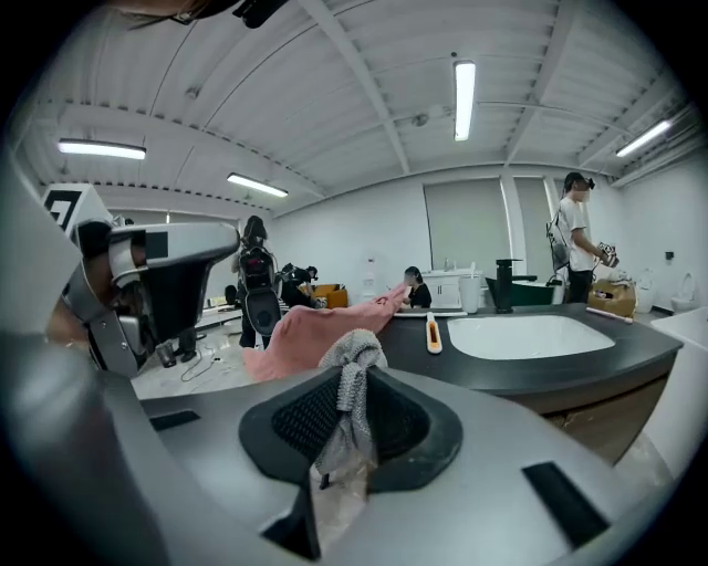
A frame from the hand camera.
the spot at pixel (x=325, y=265) depth (from camera) = 13 feet.
the spot at pixel (x=374, y=222) range from camera = 11 feet.
lens-to-spot at pixel (x=218, y=272) distance = 11 feet.
closer: the spot at pixel (x=403, y=146) or the spot at pixel (x=347, y=301) = The spot at pixel (x=403, y=146).
the spot at pixel (x=309, y=170) camera distance = 9 feet.
distance between the spot at pixel (x=325, y=265) and the spot at pixel (x=374, y=222) = 5 feet.
sensor-to-spot at pixel (x=285, y=248) distance = 14 feet.
